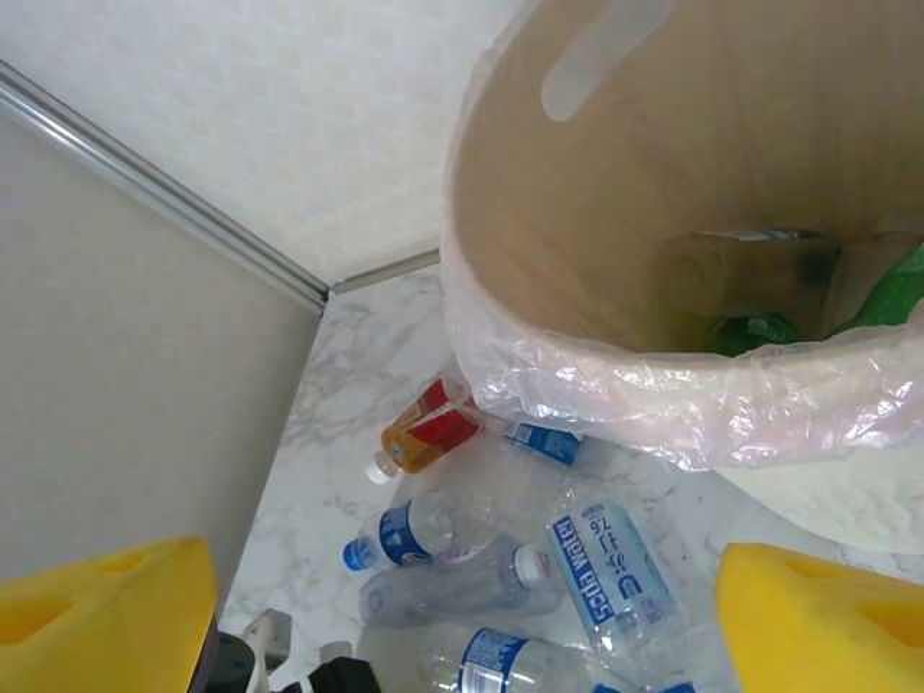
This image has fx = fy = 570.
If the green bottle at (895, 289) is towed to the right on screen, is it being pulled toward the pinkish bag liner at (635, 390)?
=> no
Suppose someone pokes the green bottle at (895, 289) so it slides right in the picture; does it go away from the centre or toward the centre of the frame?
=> away from the centre
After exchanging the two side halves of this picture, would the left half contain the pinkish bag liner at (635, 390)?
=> yes
